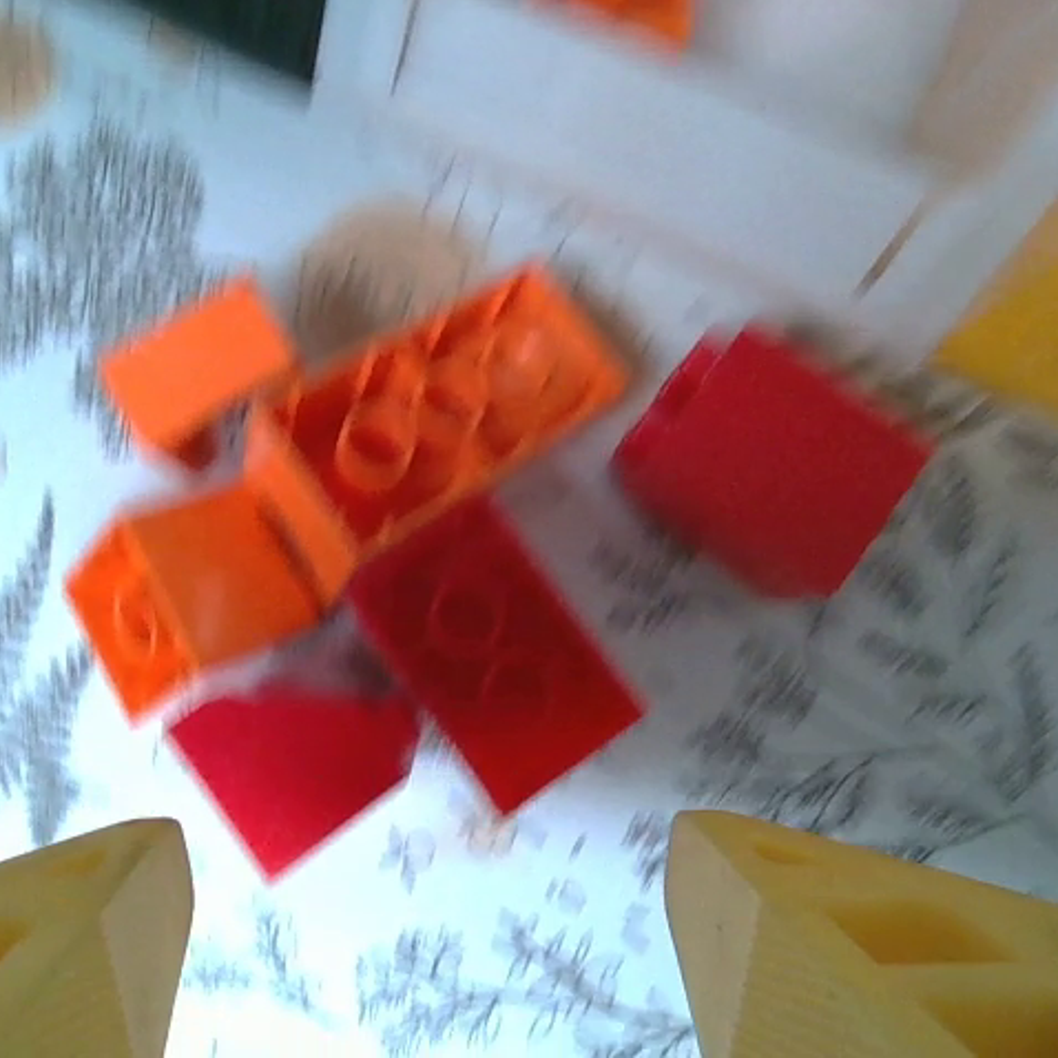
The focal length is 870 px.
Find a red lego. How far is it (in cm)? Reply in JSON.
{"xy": [758, 459], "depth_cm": 14.5}
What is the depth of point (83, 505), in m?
0.18
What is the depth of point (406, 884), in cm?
16.8
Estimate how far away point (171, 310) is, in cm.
18.5
